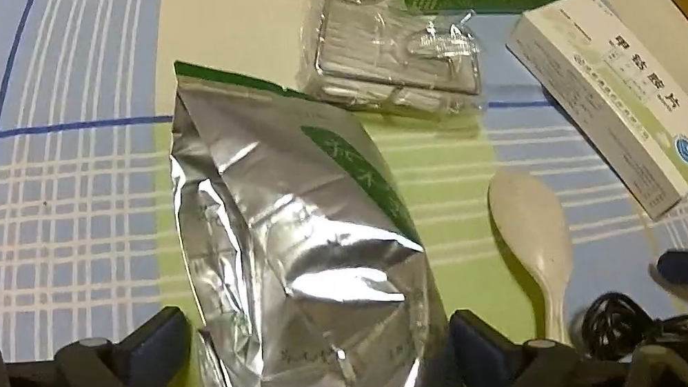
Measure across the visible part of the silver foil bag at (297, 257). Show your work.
Physical span ~ 6.2 cm
Edges: (188, 273), (419, 240)
Apparent span = sqrt((419 - 188)**2 + (273 - 240)**2) = 233 px
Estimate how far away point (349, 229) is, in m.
0.132
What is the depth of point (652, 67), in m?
0.235
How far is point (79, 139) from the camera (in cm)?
19.2
